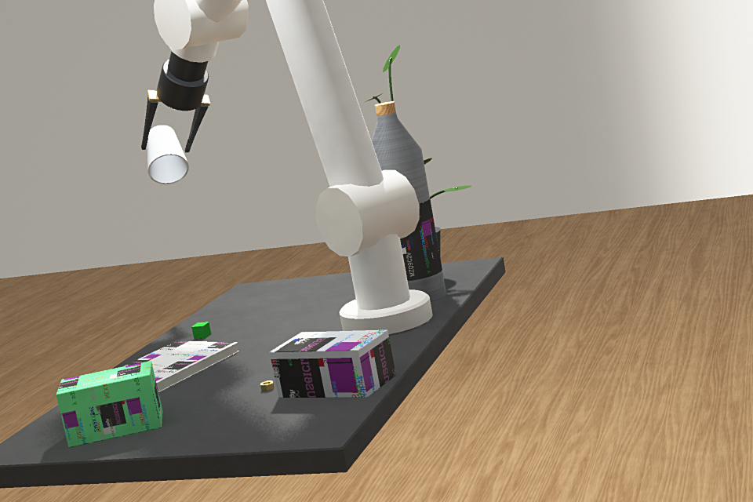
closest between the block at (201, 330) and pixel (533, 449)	the block at (201, 330)
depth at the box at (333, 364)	156 cm
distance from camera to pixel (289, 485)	344 cm
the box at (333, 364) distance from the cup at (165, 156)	81 cm
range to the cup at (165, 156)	224 cm
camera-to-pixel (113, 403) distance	157 cm
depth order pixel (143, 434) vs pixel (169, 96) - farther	pixel (169, 96)
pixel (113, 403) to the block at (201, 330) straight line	42 cm
